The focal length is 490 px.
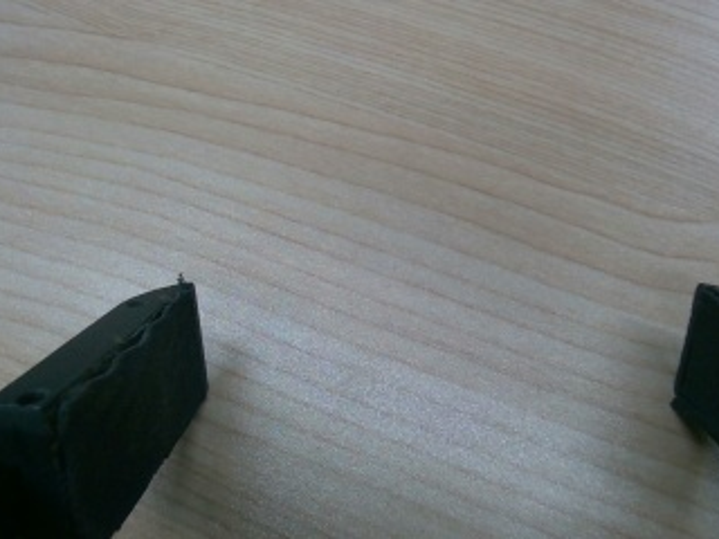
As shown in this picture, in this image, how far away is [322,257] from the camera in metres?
0.11

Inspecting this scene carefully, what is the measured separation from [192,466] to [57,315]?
0.05 meters

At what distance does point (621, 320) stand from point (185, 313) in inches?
3.35

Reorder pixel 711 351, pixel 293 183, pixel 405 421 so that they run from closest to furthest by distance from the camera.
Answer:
pixel 711 351 < pixel 405 421 < pixel 293 183

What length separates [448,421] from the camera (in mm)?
93

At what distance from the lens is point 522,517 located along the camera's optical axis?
8.5cm

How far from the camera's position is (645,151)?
0.12 meters

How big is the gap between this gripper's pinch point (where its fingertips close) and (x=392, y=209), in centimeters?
2.3

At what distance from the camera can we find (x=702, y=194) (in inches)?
4.35

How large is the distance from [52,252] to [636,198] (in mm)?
137

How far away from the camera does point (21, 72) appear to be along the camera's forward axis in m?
0.14

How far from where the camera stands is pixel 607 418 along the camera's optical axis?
9.1 centimetres

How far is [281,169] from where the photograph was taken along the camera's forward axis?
12.3 cm

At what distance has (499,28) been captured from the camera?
14.0 cm

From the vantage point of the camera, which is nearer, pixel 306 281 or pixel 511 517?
pixel 511 517

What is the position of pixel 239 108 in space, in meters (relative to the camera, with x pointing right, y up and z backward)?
(-0.032, 0.043, -0.133)

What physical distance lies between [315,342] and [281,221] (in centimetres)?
3.1

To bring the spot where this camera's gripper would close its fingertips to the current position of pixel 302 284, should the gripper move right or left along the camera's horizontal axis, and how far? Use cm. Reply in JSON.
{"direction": "left", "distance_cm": 3.0}

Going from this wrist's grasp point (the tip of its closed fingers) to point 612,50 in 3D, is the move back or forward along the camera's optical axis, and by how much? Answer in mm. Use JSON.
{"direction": "forward", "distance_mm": 22}

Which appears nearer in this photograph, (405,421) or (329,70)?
(405,421)

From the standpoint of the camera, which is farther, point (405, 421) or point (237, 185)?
point (237, 185)

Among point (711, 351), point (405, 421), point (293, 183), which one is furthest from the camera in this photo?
point (293, 183)

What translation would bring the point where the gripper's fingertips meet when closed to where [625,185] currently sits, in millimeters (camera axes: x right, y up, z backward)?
(47, 27, -2)

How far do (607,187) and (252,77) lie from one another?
9.8cm

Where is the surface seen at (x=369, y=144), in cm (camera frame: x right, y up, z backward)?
(0.3, 3.2, -12.4)

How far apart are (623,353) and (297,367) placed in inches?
2.62

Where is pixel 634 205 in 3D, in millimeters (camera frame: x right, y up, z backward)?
(65, 15, -111)
